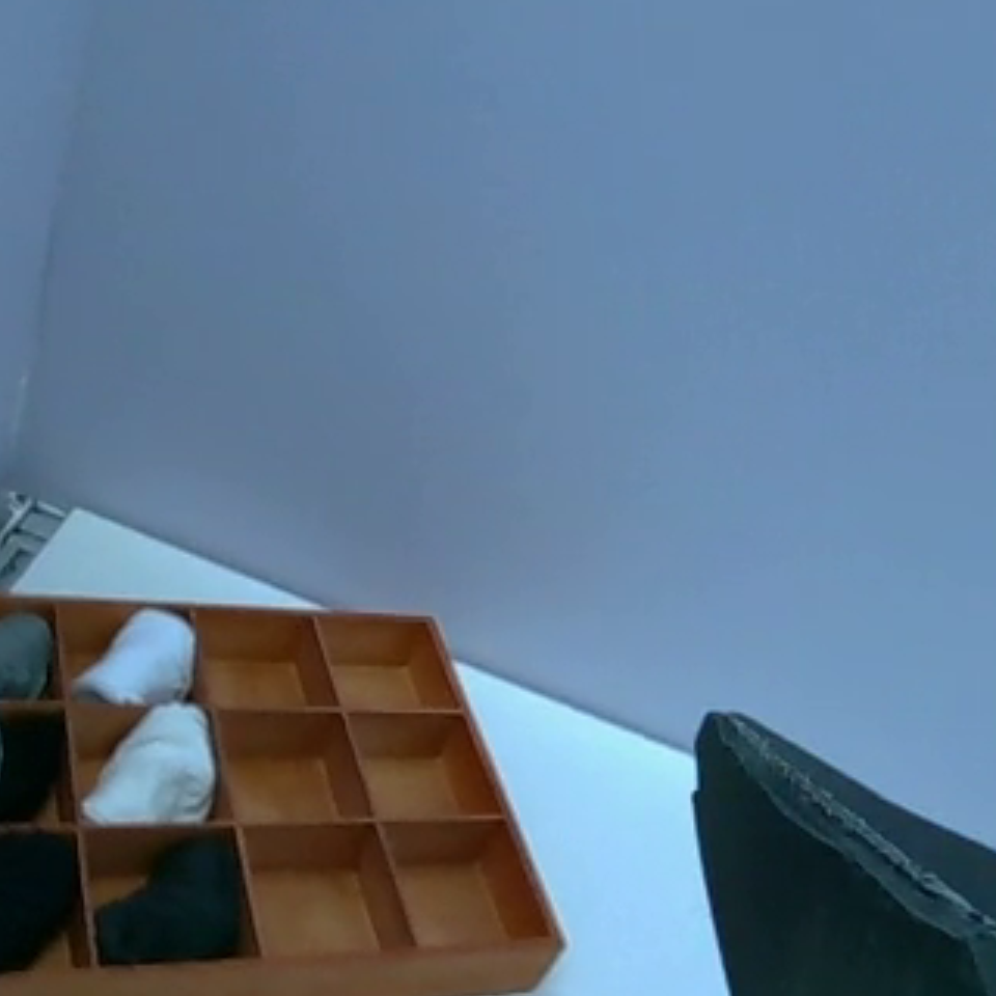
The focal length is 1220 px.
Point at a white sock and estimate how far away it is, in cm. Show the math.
Position in the image: (157, 779)
Endpoints: (107, 764), (213, 764)
Size in the image = 213 − 107 = 106 px
True size ≈ 5.8 cm
Distance = focal length × true size / size in the image = 1220 × 5.8 / 106 = 66.8 cm
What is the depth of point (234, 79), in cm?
68.9
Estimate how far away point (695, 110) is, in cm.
64.7
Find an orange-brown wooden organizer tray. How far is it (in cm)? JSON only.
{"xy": [390, 888], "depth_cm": 67.7}
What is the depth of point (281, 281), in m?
0.756
